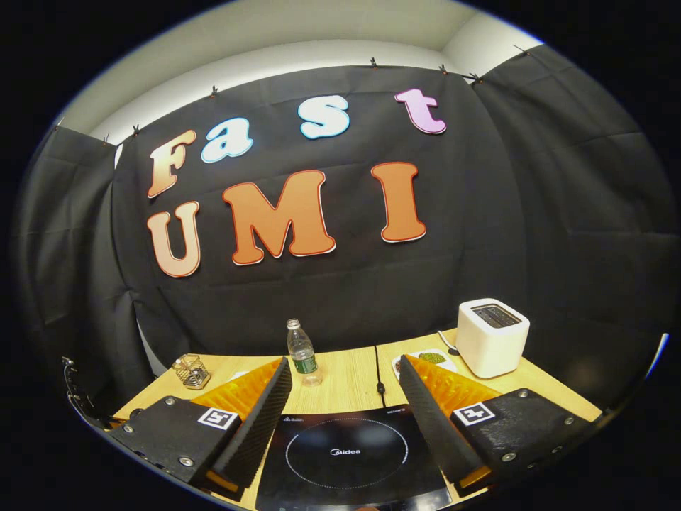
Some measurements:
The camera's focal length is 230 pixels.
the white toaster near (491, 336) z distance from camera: 34.7 centimetres
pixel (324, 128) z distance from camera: 68.3 centimetres
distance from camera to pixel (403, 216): 70.7 centimetres
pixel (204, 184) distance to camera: 67.5 centimetres
